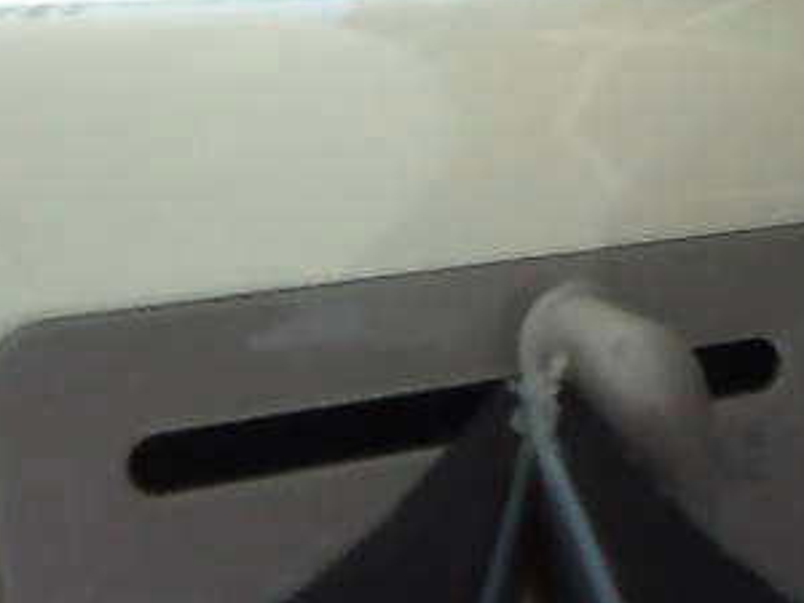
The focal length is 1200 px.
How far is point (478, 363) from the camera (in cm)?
16.1
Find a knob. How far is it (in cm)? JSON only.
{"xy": [607, 344], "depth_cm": 15.2}
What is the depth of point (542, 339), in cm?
15.8
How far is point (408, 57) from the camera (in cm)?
17.3
